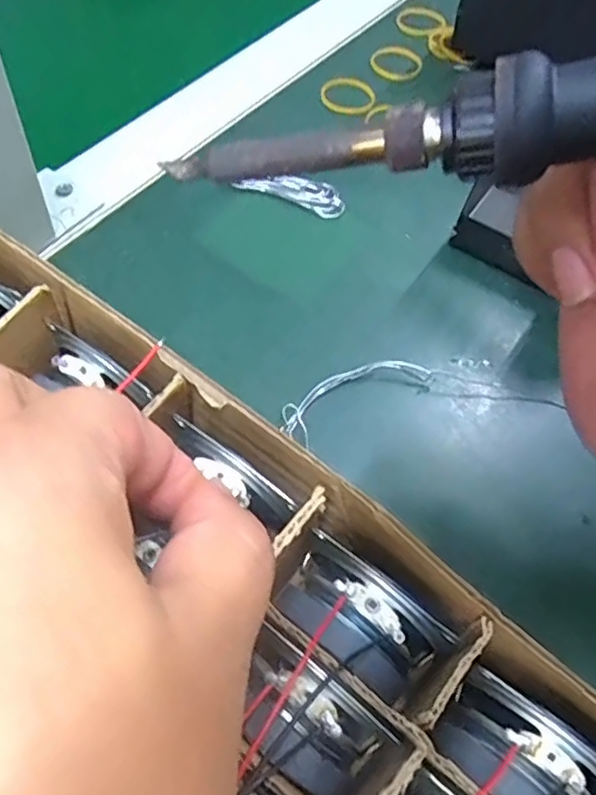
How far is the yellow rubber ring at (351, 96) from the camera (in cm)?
35.9
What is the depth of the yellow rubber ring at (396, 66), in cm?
37.7
